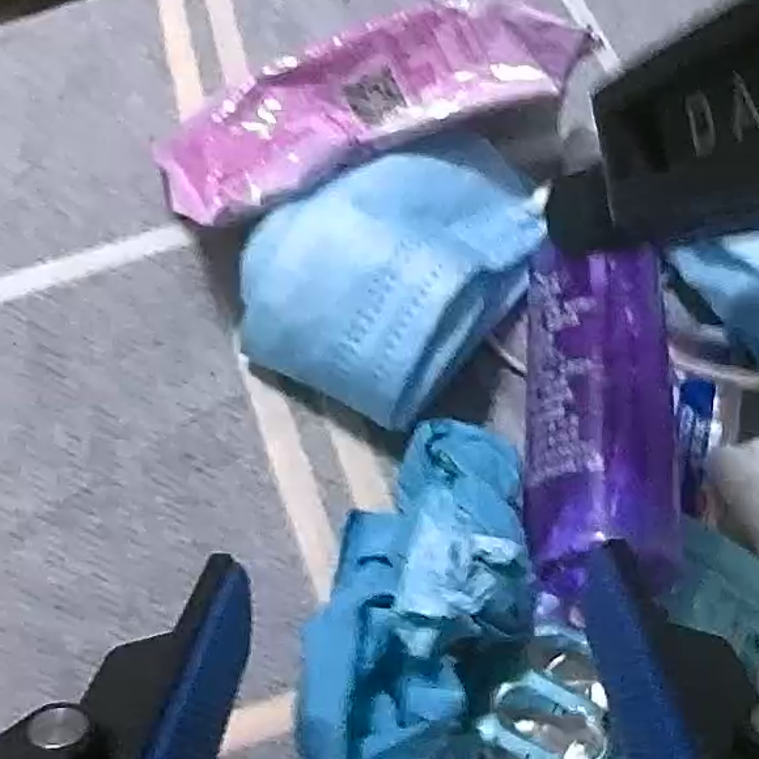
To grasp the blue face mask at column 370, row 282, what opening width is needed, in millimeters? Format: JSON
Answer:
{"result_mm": 51}
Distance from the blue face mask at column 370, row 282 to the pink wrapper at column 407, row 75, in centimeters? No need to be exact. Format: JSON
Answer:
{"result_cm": 6}
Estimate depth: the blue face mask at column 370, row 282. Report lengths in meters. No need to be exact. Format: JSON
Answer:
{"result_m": 0.17}
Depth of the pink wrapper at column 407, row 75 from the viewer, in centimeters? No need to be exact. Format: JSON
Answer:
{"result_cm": 20}
